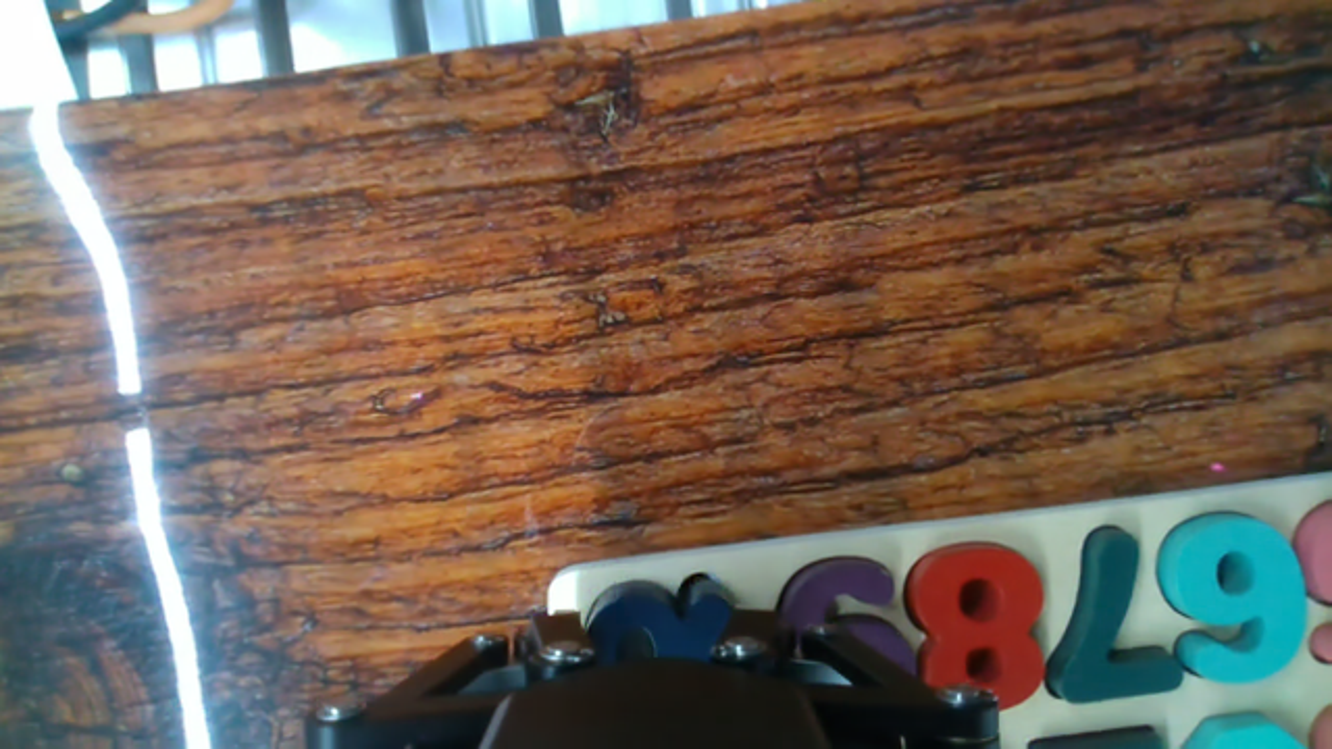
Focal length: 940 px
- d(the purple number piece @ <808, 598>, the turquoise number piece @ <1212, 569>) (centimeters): 11
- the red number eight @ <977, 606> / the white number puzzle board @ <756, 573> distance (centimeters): 6
